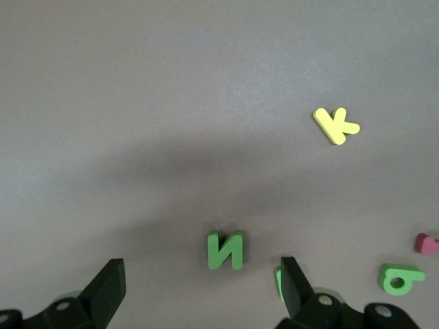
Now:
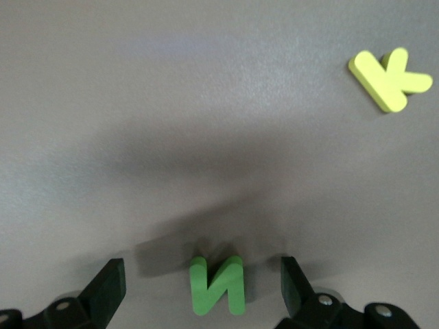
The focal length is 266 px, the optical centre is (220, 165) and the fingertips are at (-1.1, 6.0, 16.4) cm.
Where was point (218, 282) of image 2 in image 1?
[225, 247]
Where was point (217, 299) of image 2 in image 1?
[224, 259]
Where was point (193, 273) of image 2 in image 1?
[209, 240]
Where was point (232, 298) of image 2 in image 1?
[234, 258]
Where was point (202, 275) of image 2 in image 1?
[215, 242]
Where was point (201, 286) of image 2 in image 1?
[214, 249]
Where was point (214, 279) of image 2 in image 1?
[223, 245]
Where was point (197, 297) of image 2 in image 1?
[211, 257]
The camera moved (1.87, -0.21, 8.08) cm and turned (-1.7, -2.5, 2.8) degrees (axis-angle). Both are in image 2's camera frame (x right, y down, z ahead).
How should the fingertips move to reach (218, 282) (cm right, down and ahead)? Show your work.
Same point in image 1: (225, 247)
Lens distortion: small
Without the rotation = (225, 247) rotated by (1.7, 2.5, -2.8) degrees = (240, 238)
Parallax in y = 238 - 282 = -44 px
Pixels from centre = 238 - 165 = 73 px
Depth = (focal length × move down - pixels from centre × move ahead) / parallax = (266 × (-0.21) - 73 × 8.08) / (-44) = (-55.86 - 589.84) / (-44) = -645.7 / (-44) = 14.7 cm
Right of the camera = (x - centre x) × depth / focal length = (218 - 220) × 14.7 / 266 = -0.1 cm
Down from the camera = (y - centre y) × depth / focal length = (282 - 165) × 14.7 / 266 = 6.5 cm
From the fingertips = (right, down, depth) - fingertips = (-0.1, 6.5, 14.7) - (-1.1, 6.0, 16.4) = (1.0, 0.5, -1.7) cm
Would the fingertips close on that exact spot? yes
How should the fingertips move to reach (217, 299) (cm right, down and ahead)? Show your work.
Same point in image 1: (224, 259)
Lens distortion: small
Without the rotation = (224, 259) rotated by (1.7, 2.5, -2.8) degrees = (240, 250)
Parallax in y = 250 - 299 = -49 px
Pixels from centre = 250 - 165 = 85 px
Depth = (focal length × move down - pixels from centre × move ahead) / parallax = (266 × (-0.21) - 85 × 8.08) / (-49) = (-55.86 - 686.8) / (-49) = -742.66 / (-49) = 15.2 cm
Right of the camera = (x - centre x) × depth / focal length = (217 - 220) × 15.2 / 266 = -0.2 cm
Down from the camera = (y - centre y) × depth / focal length = (299 - 165) × 15.2 / 266 = 7.7 cm
From the fingertips = (right, down, depth) - fingertips = (-0.2, 7.7, 15.2) - (-1.1, 6.0, 16.4) = (0.9, 1.7, -1.2) cm
Would the fingertips close on that exact spot? maybe
